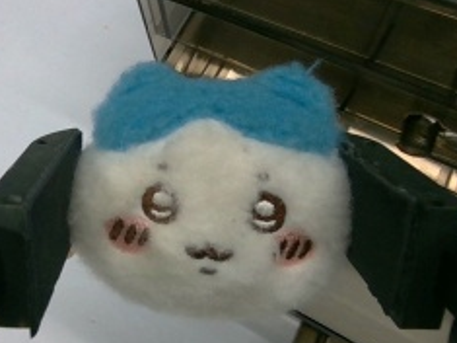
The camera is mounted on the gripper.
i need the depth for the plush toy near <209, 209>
0.066 m
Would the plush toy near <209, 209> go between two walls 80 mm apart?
Yes
